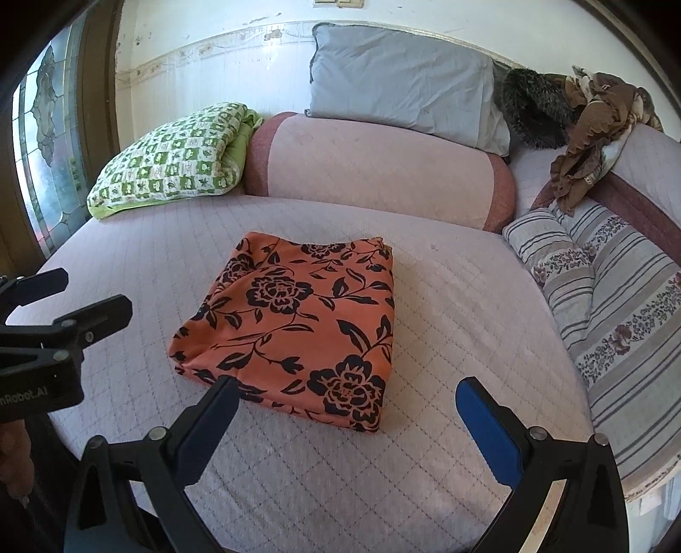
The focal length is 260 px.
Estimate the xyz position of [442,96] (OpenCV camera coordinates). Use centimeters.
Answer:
(29.5, -58.8, 57.0)

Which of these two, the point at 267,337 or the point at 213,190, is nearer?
the point at 267,337

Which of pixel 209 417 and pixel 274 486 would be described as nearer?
pixel 209 417

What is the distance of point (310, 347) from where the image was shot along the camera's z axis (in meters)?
0.279

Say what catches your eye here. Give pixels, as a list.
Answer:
- stained-glass window (47, 141)

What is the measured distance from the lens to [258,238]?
16.25 inches

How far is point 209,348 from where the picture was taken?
26.0 centimetres

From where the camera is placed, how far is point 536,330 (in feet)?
1.254

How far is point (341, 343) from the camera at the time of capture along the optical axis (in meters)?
0.289

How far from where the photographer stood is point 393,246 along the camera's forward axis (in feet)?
1.713

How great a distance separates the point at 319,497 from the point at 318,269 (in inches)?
11.95

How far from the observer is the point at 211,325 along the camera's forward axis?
0.908 ft

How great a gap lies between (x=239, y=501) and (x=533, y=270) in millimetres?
708

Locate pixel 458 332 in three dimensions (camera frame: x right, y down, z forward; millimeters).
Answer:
(173, 57, 363)

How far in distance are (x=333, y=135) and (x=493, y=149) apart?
1.701ft

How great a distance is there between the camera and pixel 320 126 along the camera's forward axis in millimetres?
625

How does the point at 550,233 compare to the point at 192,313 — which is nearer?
the point at 192,313

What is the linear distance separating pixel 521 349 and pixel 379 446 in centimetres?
27.9
